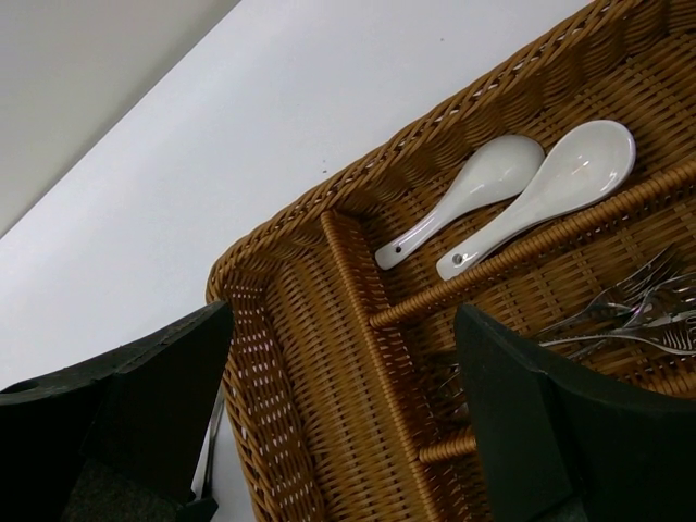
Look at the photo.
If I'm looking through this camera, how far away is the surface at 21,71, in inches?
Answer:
18.2 inches
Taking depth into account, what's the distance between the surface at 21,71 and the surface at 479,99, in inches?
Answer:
19.7 inches
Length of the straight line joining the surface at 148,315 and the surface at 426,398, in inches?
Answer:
13.2 inches
